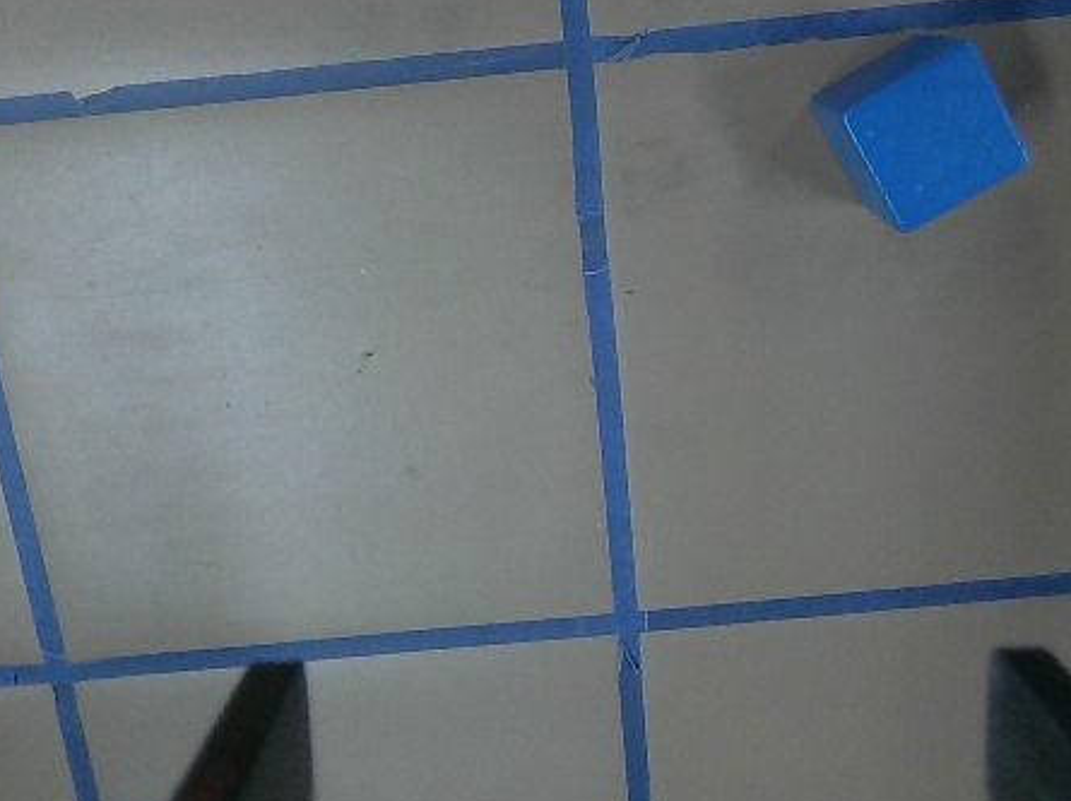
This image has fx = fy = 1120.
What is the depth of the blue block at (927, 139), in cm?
39.8
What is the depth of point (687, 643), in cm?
47.7
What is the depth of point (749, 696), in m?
0.484
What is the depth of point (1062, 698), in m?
0.128
